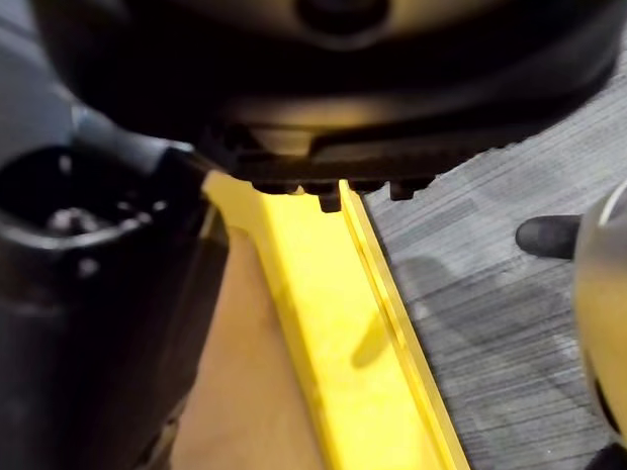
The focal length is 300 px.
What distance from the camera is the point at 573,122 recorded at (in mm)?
523

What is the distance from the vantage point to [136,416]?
2.08 inches

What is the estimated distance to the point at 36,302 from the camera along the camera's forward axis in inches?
1.55

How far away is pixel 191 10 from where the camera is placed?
1.56 inches

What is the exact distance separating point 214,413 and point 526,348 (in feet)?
1.627

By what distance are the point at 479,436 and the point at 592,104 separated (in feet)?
1.968

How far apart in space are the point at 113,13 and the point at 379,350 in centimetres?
46.3

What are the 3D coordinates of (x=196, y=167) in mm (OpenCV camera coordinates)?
(-21, -12, 56)

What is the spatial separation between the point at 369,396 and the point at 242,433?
0.632 ft

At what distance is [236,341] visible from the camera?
37.9cm

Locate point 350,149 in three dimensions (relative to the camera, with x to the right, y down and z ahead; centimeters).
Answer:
(0.7, -1.6, 5.9)

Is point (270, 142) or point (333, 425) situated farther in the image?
point (333, 425)

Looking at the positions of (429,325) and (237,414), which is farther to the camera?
(429,325)

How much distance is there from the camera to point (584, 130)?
51.4cm

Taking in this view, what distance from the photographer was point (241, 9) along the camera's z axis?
4.0cm

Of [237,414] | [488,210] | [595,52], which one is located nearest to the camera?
[595,52]

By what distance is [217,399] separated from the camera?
0.323 metres

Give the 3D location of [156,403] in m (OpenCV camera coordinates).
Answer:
(-0.029, 0.032, 0.057)

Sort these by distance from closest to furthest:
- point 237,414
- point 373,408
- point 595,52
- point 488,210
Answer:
point 595,52 → point 237,414 → point 373,408 → point 488,210

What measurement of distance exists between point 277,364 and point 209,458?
0.146 m

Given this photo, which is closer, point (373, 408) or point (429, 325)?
point (373, 408)

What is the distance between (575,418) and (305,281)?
472mm

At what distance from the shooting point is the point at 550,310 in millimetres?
496
